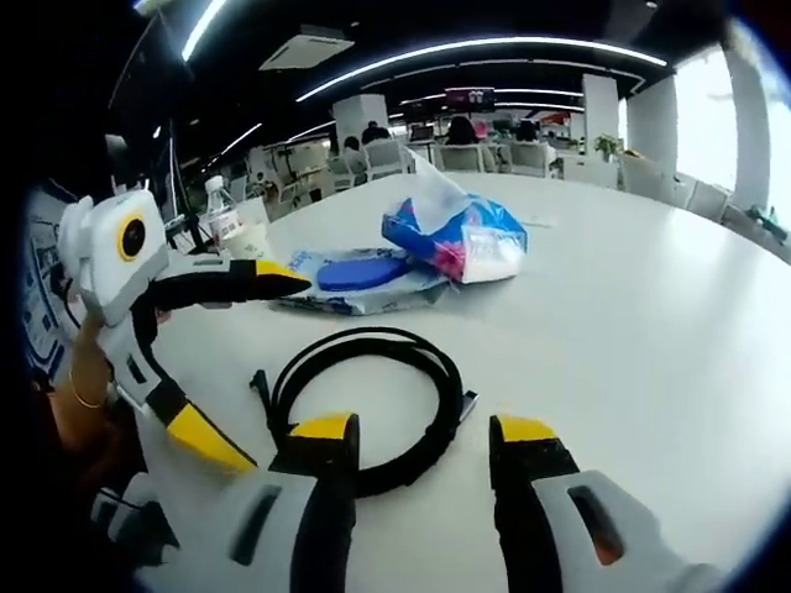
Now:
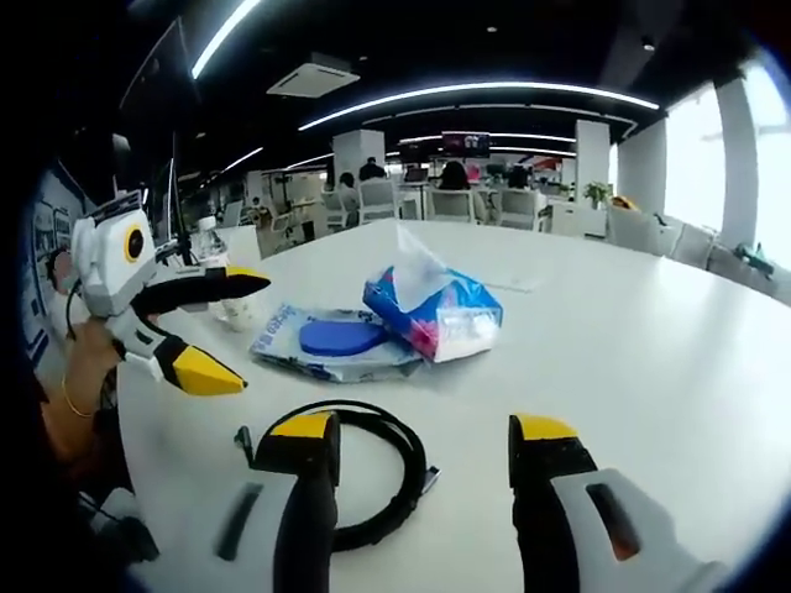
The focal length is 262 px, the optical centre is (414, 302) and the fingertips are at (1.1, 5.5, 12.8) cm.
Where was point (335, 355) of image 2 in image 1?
[356, 288]
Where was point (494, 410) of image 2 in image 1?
[523, 337]
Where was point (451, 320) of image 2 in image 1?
[477, 238]
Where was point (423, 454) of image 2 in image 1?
[459, 379]
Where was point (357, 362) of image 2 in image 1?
[380, 291]
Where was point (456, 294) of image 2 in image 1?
[480, 214]
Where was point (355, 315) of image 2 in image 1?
[373, 253]
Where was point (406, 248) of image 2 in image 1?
[423, 173]
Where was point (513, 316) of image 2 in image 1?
[536, 247]
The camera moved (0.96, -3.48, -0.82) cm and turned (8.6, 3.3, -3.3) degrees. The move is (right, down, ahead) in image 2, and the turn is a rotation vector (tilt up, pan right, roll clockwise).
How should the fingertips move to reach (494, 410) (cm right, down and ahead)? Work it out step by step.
Match in image 1: (523, 337)
Lens distortion: too large to triangulate
Depth by eye ≈ 20.9 cm
Right of the camera ≈ 7.0 cm
Down from the camera ≈ 9.6 cm
From the fingertips = (right, down, depth) - fingertips = (7.0, 9.6, 20.9) - (1.1, 5.5, 12.8) = (5.9, 4.1, 8.1) cm
Between the fingers? no
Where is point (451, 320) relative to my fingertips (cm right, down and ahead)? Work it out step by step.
Match in image 1: (477, 238)
Lens distortion: small
Corrected for the turn = (477, 238) rotated by (-8.6, -3.3, 3.3) degrees = (462, 282)
Parallax in y = 282 - 320 = -38 px
Pixels from centre = 282 - 302 = -20 px
Depth = (focal length × move down - pixels from centre × move ahead) / parallax = (262 × (-3.48) - (-20) × (-0.82)) / (-38) = (-911.76 - 16.4) / (-38) = -928.16 / (-38) = 24.4 cm
Right of the camera = (x - centre x) × depth / focal length = (451 - 414) × 24.4 / 262 = 3.4 cm
Down from the camera = (y - centre y) × depth / focal length = (320 - 302) × 24.4 / 262 = 1.7 cm
From the fingertips = (right, down, depth) - fingertips = (3.4, 1.7, 24.4) - (1.1, 5.5, 12.8) = (2.3, -3.8, 11.6) cm
Between the fingers? no
